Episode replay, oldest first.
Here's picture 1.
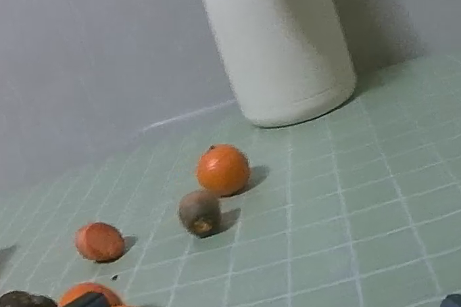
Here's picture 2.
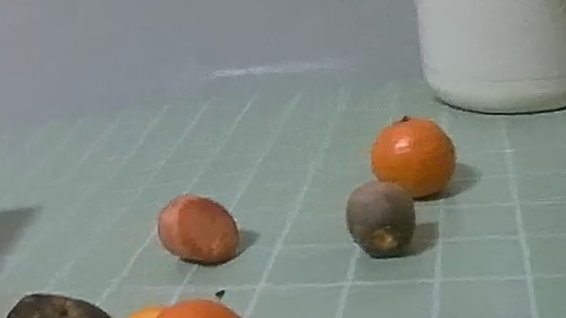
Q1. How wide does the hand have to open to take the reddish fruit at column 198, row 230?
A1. about 3.8 cm

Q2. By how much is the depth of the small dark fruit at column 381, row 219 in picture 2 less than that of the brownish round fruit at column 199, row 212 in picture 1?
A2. 4.8 cm

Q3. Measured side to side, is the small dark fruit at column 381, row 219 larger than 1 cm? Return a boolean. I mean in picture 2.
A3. true

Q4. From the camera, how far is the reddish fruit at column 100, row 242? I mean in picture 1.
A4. about 35.4 cm

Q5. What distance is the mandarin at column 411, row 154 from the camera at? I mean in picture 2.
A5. about 33.1 cm

